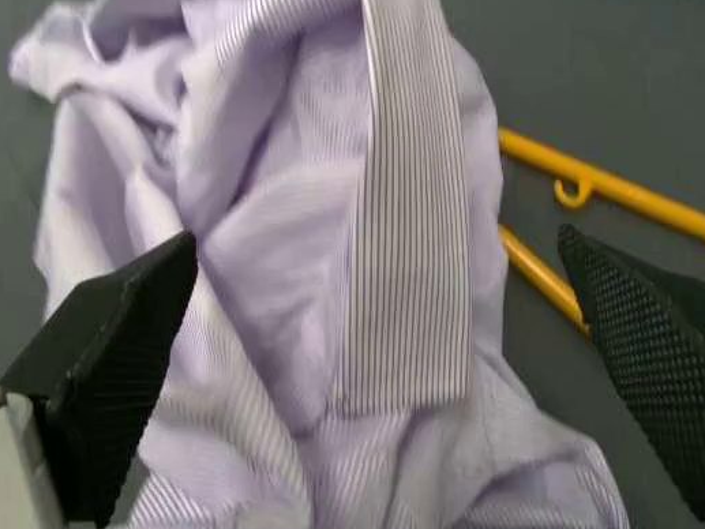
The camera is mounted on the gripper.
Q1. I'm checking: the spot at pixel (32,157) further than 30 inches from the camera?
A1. No

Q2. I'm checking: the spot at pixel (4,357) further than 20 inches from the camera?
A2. No

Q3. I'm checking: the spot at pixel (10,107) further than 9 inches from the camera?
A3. Yes

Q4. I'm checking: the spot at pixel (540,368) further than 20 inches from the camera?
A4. No

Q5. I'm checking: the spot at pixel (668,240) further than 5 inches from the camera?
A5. Yes

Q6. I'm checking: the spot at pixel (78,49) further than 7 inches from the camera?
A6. Yes

